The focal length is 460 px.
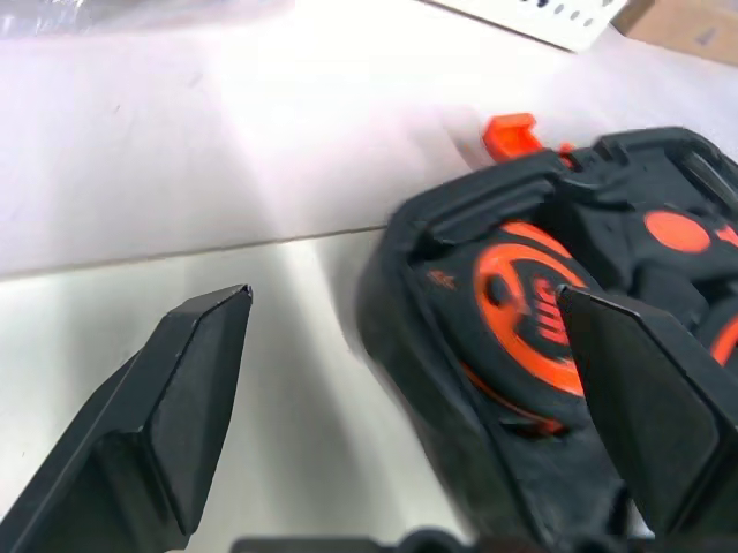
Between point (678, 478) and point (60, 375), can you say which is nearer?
point (678, 478)

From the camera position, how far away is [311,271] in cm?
13.6

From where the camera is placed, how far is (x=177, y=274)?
12.2 centimetres

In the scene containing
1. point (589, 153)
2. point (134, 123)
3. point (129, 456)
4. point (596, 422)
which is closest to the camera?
point (129, 456)

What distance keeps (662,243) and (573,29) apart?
0.695 ft

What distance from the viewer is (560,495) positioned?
4.21 inches

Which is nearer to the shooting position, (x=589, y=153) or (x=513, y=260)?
(x=513, y=260)

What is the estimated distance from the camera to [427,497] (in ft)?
0.374

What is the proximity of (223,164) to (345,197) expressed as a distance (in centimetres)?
4.1

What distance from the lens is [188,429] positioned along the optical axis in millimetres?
70

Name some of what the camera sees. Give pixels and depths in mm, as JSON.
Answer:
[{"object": "tape measure", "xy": [525, 312], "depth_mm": 129}]

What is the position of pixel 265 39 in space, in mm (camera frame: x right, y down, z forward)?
(-43, -101, 191)

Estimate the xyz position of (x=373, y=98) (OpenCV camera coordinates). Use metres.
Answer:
(0.002, -0.078, 0.196)

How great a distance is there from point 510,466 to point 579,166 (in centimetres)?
12.5

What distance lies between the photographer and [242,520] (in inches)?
3.73

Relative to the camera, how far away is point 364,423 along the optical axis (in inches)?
4.64

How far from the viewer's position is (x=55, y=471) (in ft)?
0.179
